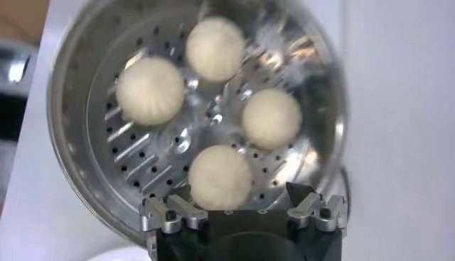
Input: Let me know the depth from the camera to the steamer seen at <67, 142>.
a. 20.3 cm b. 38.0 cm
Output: a. 20.3 cm
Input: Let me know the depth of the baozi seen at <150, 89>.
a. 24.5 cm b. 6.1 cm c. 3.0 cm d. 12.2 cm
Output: a. 24.5 cm
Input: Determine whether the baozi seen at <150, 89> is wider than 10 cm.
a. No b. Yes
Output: a. No
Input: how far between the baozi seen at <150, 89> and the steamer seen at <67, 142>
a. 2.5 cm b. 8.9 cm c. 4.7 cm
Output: b. 8.9 cm
